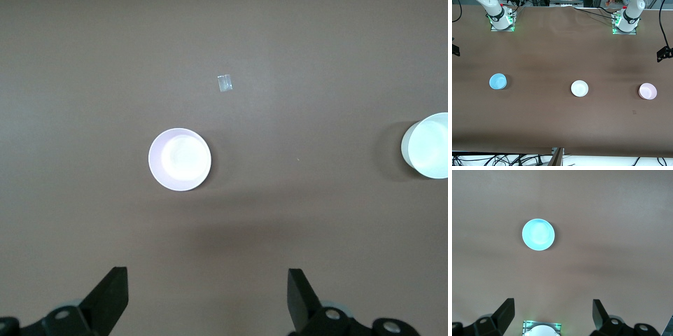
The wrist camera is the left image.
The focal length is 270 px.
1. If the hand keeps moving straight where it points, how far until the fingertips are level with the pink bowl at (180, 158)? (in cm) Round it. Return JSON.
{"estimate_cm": 40}
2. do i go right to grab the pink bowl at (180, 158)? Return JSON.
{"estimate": false}
